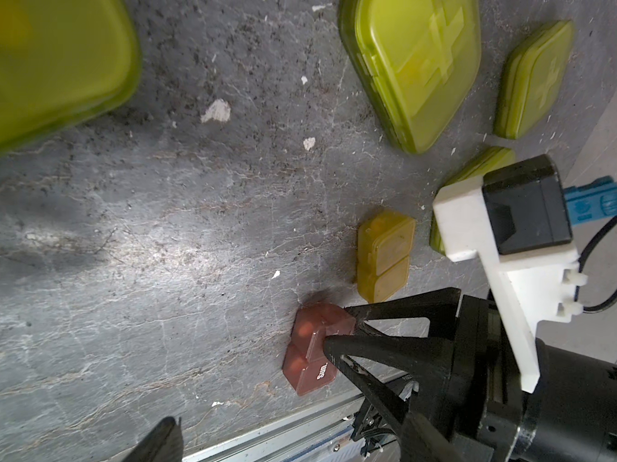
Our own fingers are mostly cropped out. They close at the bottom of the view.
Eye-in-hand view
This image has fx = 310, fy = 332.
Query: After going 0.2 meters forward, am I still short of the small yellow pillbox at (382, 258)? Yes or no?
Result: no
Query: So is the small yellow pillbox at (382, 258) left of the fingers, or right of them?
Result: right
